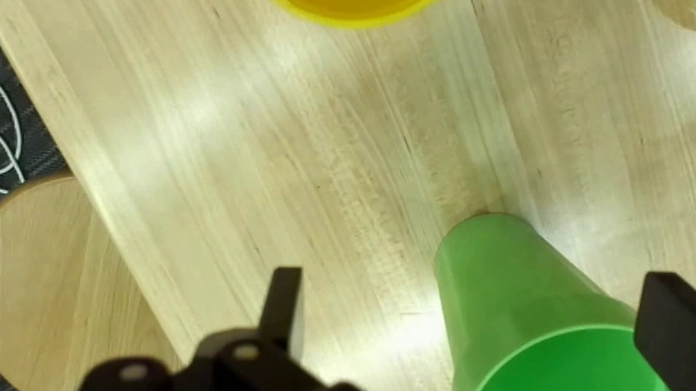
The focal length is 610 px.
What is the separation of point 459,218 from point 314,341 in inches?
4.68

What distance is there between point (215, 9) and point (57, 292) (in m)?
0.517

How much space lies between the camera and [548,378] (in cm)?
27.1

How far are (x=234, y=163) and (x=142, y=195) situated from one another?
0.186 ft

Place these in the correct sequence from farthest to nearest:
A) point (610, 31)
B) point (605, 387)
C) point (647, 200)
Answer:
point (647, 200)
point (610, 31)
point (605, 387)

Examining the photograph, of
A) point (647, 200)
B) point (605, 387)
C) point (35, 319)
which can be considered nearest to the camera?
point (605, 387)

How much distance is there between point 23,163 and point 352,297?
4.005 feet

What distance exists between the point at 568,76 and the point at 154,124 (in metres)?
0.225

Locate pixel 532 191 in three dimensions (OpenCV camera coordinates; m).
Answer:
(0.106, -0.002, 0.349)

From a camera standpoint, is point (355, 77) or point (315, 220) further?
point (315, 220)

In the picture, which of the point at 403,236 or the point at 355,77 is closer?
the point at 355,77

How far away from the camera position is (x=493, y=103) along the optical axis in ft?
1.096

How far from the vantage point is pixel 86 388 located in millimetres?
101

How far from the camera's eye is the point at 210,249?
1.185 feet

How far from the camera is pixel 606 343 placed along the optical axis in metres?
0.262

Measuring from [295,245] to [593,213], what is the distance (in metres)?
0.175

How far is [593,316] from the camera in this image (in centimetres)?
21.2

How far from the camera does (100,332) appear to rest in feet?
2.384

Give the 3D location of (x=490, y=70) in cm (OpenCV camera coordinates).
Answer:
(7.6, -6.7, 32.9)

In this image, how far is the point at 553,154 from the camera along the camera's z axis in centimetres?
34.2

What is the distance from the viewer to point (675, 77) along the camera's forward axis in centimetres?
32.9

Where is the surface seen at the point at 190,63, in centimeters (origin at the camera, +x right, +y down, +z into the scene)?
(-8.3, -7.0, 32.9)

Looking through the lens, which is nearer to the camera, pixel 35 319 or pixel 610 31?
pixel 610 31
